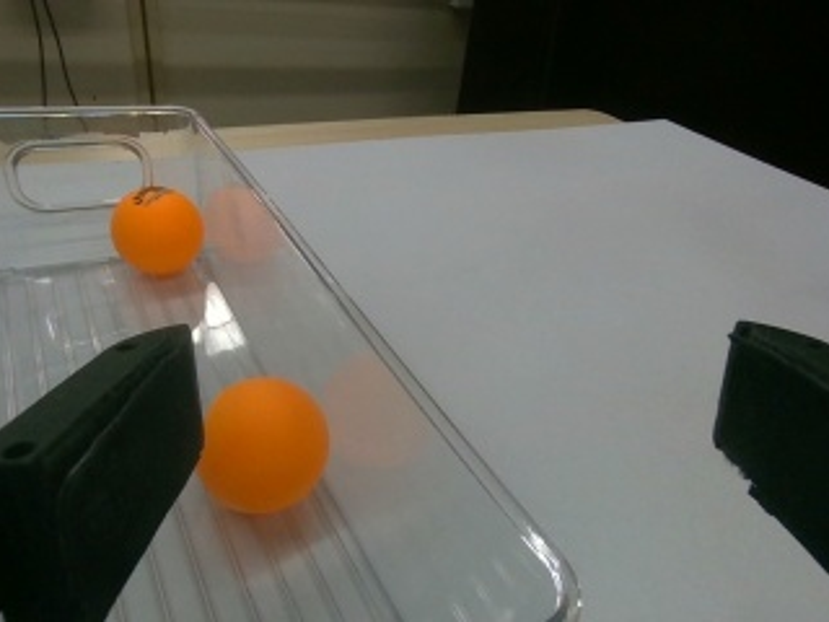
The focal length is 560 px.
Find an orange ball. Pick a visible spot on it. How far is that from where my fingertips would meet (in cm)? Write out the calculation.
Where the fingertips would meet: at (449, 348), depth ~ 11.4 cm
Orange ball: at (156, 216), depth ~ 24.3 cm
Ahead = object depth - fingertip depth = 24.3 - 11.4 = 12.9 cm
Right of the fingertips ~ -11.6 cm
Down from the fingertips ~ -4.9 cm
Total distance = sqrt(ahead**2 + right**2 + down**2) = sqrt(12.9**2 + (-11.6)**2 + (-4.9)**2) = 18.0 cm
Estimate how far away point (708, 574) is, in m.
0.187
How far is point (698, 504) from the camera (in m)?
0.210
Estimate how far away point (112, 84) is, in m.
1.333
